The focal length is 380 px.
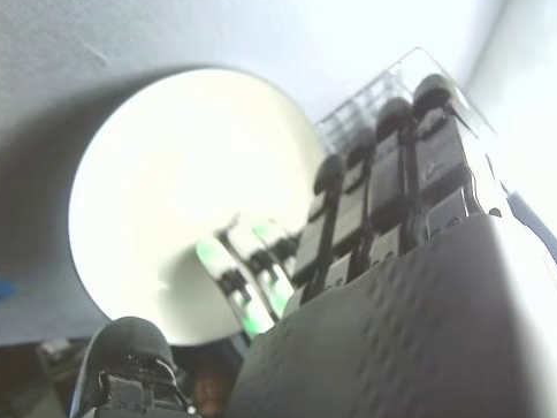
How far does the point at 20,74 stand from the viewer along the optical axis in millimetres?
184

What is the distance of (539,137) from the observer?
1.473 feet

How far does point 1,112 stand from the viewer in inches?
7.67

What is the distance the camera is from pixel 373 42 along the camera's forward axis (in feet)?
1.00

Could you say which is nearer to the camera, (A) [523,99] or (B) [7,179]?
(B) [7,179]

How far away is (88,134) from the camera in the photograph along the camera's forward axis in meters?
0.23

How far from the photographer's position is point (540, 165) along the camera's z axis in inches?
18.62

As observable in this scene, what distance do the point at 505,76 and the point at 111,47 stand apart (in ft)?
1.44

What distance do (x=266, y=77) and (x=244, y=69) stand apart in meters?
0.02

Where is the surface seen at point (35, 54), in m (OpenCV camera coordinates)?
(-0.104, -0.067, 0.181)

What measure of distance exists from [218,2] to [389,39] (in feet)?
0.55

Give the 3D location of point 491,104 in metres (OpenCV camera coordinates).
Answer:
(0.286, -0.142, 0.483)

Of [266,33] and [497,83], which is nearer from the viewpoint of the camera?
[266,33]

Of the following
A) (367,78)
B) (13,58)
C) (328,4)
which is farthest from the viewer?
(367,78)

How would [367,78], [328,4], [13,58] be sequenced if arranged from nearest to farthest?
[13,58], [328,4], [367,78]

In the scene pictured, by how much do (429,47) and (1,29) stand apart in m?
0.34

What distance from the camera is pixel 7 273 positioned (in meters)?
0.30

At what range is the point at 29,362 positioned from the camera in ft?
4.16

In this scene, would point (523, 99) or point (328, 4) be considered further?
point (523, 99)

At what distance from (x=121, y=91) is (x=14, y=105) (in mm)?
49

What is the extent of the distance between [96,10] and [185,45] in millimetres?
48

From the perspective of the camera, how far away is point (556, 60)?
1.226 feet

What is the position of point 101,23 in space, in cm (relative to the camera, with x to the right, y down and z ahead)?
(-7.8, -8.3, 18.5)
